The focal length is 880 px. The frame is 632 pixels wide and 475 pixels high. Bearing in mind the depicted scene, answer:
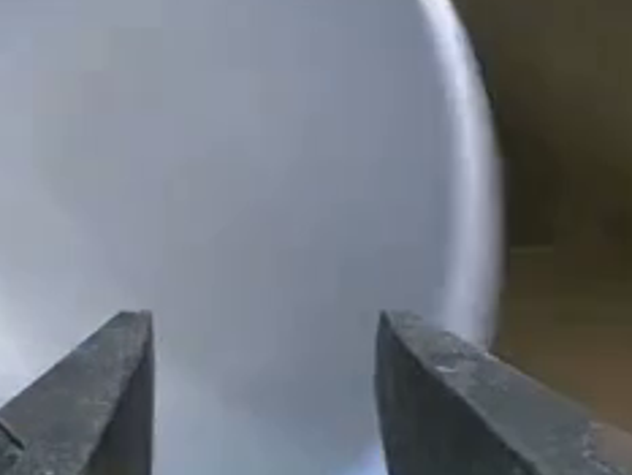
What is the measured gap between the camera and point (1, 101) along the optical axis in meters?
0.192

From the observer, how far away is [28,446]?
6.8cm

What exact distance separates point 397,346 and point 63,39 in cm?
12.2

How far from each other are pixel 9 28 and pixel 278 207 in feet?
0.230

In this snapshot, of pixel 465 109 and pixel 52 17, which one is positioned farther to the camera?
pixel 52 17

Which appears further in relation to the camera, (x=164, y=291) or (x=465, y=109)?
(x=164, y=291)

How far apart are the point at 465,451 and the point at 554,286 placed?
0.378ft

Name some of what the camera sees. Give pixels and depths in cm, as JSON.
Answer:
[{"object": "grey-blue bowl", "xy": [74, 131], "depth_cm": 19.8}]

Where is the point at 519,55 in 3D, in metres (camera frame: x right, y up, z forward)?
(0.042, 0.038, 0.190)

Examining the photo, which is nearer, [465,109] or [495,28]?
[465,109]

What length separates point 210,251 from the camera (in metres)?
0.197

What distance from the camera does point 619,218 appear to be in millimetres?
189

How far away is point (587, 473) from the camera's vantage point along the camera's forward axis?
0.071 metres

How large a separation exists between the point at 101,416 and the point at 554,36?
0.144 metres

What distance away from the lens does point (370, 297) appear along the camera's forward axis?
0.584ft

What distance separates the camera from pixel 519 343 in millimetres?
196

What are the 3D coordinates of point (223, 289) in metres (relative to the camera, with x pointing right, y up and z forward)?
(-0.021, -0.011, 0.197)

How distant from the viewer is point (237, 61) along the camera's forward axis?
7.29 inches
